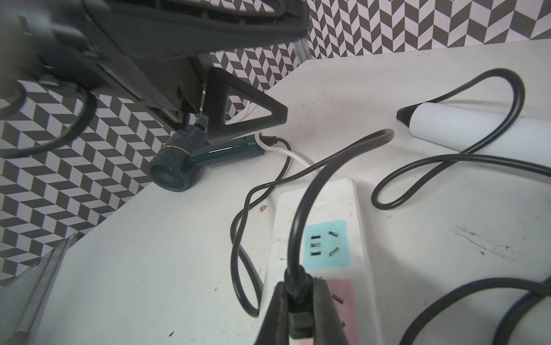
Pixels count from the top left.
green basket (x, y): Green basket not found.
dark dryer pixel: <179, 161>
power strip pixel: <353, 209>
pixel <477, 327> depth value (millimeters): 110
